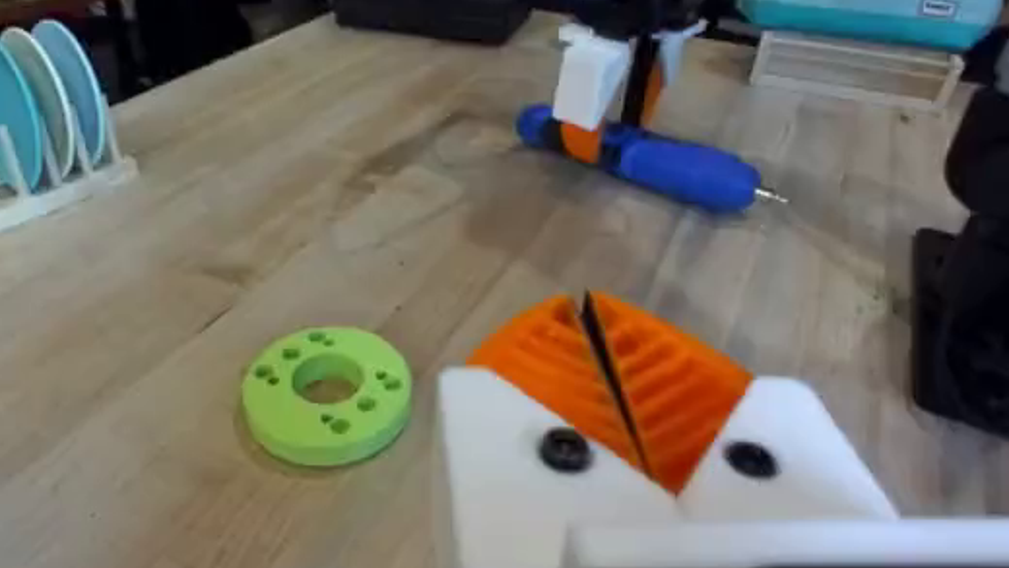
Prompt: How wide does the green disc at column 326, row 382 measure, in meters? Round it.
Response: Around 0.09 m across.

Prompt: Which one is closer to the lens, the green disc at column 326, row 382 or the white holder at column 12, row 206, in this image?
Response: The green disc sits closer.

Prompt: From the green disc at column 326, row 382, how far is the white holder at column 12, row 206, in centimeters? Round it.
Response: ~30 cm

